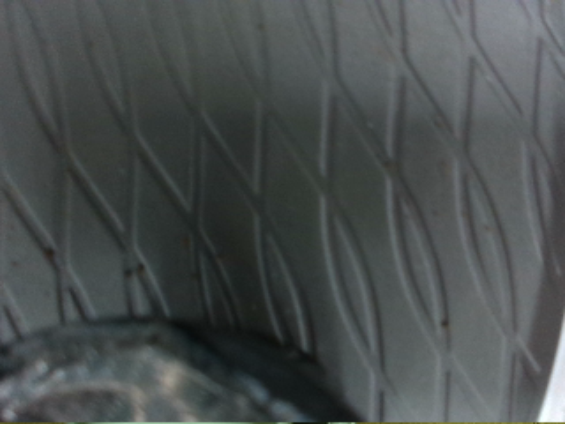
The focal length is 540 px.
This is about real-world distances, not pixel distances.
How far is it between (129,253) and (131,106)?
0.02m

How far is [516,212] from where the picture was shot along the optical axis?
79 millimetres

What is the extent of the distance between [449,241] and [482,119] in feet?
0.06

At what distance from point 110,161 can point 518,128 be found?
2.32 inches

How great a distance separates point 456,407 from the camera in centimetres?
8.1

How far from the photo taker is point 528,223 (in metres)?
0.08

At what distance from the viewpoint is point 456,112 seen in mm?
78

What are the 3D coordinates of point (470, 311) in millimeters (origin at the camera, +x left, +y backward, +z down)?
(-26, -80, 15)

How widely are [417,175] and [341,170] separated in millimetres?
11

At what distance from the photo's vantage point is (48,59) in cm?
7.7

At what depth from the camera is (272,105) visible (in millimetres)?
78

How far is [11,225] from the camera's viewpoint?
0.08 metres

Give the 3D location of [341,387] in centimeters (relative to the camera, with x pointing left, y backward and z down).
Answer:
(-0.7, -8.0, 2.6)

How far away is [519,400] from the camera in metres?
0.08

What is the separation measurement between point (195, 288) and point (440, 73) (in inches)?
1.86

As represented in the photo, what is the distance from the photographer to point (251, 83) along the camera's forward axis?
0.255ft

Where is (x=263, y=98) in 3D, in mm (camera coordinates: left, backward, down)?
(4, -78, -16)

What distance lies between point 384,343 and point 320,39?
4.5cm
